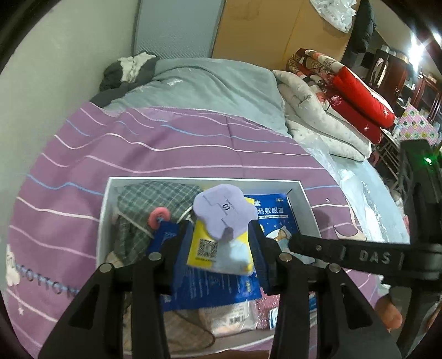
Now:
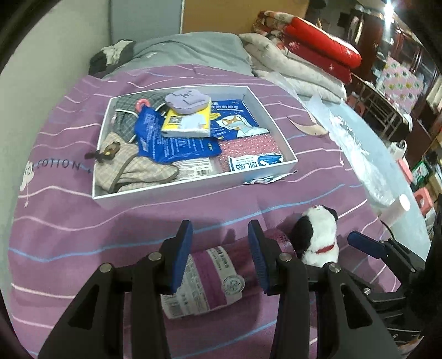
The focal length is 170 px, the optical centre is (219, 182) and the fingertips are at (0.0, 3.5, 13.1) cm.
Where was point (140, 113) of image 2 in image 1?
[156, 233]
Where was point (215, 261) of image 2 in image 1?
out of view
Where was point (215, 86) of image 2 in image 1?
[261, 180]
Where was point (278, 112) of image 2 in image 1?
[325, 219]
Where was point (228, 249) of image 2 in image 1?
out of view
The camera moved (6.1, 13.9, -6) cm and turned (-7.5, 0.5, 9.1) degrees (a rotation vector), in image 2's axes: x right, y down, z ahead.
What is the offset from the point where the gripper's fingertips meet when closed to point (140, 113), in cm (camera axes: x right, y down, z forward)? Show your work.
Match in image 1: (156, 233)
Lens distortion: too large to triangulate
Depth by eye ≈ 21.5 cm
Right of the camera ≈ -11.5 cm
Down from the camera ≈ -10.0 cm
Offset = (right, down, depth) - fingertips = (-11.5, -10.0, 21.5) - (0.0, 3.5, 13.1) = (-11.5, -13.5, 8.4) cm
Would closing now pinch that exact spot? no
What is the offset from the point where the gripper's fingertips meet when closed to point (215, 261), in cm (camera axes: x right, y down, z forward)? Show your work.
Match in image 1: out of view, so can't triangulate
Depth by eye ≈ 12.0 cm
Right of the camera ≈ -0.3 cm
Down from the camera ≈ 6.0 cm
Offset = (right, down, depth) - fingertips = (-0.3, 6.0, 12.0) - (0.0, 3.5, 13.1) = (-0.3, 2.5, -1.1) cm
Would closing now pinch that exact spot? no
